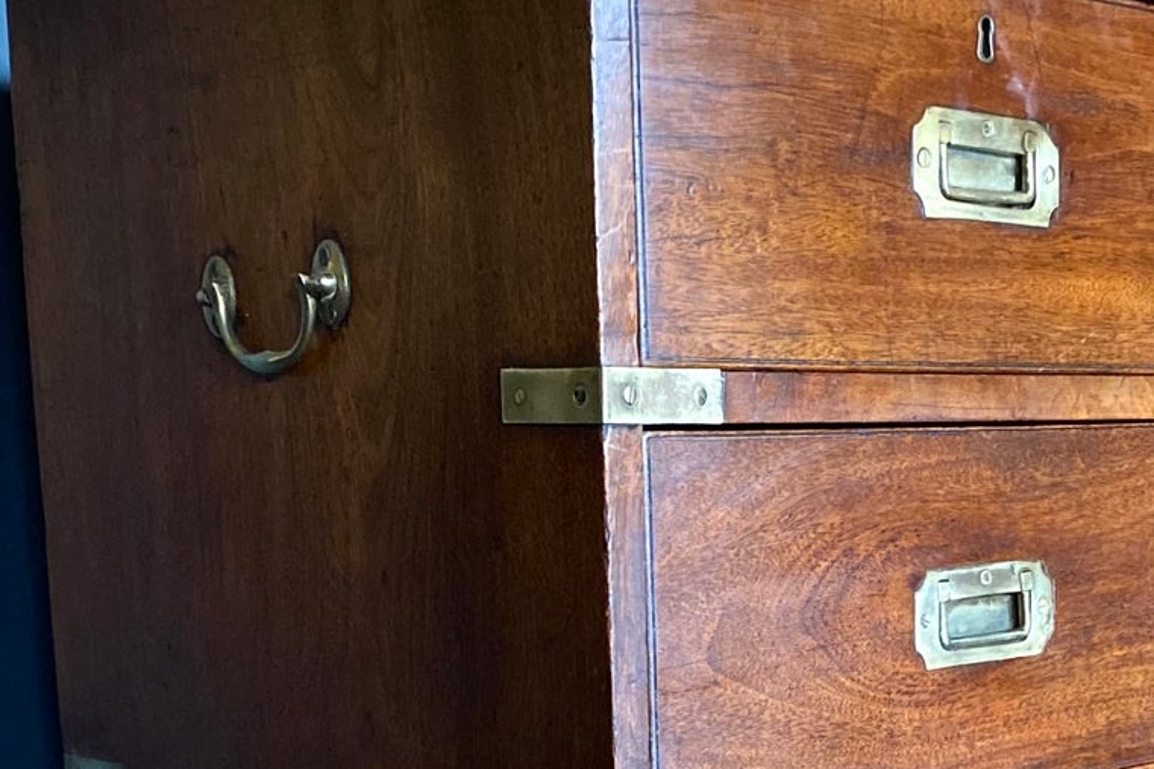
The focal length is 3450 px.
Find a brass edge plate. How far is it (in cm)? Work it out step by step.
Pixel: (613, 395)
Opposite edges: (501, 395), (724, 395)
Span in pixels = 724 − 501 = 223 px
Real span ≈ 11.4 cm
Distance = focal length × real span ÷ span in pixels = 3450 × 11.4 ÷ 223 = 176.4 cm
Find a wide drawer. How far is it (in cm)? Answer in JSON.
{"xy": [1101, 599], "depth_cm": 200.6}
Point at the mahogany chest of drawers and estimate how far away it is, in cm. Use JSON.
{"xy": [805, 742], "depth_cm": 185.4}
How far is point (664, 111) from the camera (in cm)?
173.7
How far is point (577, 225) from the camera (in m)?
1.73
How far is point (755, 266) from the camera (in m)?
1.79
